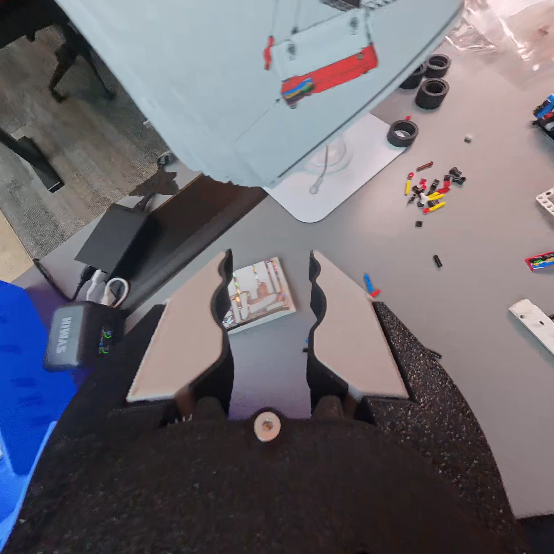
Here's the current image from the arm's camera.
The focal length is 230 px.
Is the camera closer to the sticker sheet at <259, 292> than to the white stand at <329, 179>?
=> yes
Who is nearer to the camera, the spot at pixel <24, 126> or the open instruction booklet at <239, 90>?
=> the open instruction booklet at <239, 90>
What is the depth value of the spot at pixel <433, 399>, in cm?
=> 6.1 centimeters
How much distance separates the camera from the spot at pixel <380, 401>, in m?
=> 0.061 meters
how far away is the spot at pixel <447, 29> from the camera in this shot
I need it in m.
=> 0.168 meters
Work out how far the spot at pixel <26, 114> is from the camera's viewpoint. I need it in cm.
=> 159.2 centimeters
